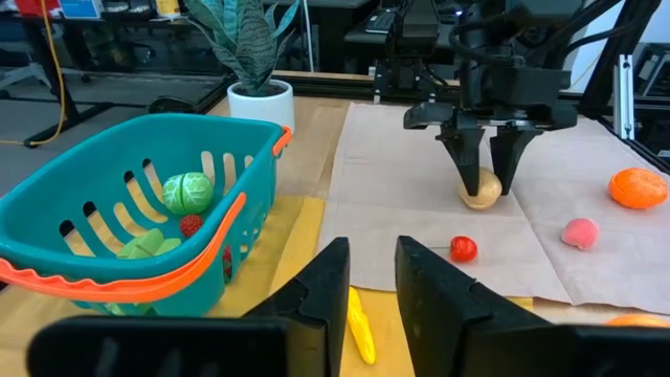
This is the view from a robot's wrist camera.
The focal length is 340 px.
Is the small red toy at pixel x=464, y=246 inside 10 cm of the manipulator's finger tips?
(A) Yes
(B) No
(B)
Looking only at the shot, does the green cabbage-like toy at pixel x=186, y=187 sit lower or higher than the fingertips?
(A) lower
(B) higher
(B)
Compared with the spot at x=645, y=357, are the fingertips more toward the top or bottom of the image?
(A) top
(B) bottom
(A)
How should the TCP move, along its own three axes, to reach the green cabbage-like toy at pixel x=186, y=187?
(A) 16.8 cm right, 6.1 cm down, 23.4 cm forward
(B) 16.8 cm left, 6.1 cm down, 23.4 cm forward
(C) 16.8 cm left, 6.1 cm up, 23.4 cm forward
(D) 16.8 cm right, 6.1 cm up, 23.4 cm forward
(B)
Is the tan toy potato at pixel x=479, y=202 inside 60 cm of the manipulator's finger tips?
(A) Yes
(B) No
(A)
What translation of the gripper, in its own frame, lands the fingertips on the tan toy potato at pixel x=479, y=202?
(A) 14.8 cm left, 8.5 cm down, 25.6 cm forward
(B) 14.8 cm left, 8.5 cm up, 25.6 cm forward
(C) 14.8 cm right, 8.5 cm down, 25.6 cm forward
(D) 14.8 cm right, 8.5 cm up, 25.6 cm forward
(C)
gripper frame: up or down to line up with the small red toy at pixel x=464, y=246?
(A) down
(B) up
(A)
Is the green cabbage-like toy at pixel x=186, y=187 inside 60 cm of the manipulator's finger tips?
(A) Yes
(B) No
(A)
